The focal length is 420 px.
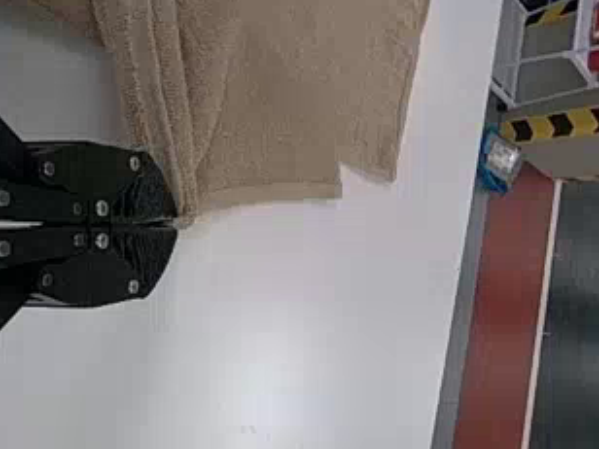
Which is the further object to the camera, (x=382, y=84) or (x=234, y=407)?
(x=382, y=84)

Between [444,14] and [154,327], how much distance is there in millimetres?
484

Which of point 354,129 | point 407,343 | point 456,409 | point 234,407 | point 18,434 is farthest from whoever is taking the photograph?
point 456,409

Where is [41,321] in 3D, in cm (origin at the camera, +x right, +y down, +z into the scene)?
(-15.6, 5.9, 26.1)

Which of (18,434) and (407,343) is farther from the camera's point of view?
(407,343)

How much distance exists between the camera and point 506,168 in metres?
2.04

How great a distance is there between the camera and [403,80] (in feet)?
1.51

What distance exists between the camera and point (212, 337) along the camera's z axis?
33.2 cm

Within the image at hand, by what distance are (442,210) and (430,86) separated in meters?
0.15

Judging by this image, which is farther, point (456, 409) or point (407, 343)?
point (456, 409)

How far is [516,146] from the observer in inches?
81.45

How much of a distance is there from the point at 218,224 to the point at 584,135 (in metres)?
2.22

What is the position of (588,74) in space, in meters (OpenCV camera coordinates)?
(1.249, -0.648, 1.752)

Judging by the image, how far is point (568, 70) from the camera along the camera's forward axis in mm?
1961

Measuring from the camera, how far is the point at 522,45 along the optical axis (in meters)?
2.22

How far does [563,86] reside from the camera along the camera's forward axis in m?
1.98

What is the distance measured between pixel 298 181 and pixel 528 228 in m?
2.54

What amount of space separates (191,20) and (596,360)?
165.19 inches

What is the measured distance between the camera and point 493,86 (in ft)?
6.68

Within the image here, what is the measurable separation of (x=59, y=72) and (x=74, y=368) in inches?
7.27

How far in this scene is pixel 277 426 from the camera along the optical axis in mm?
372

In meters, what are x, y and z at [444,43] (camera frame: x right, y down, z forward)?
(0.180, -0.224, 0.511)

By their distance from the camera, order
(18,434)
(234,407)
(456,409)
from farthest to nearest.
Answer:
(456,409) → (234,407) → (18,434)
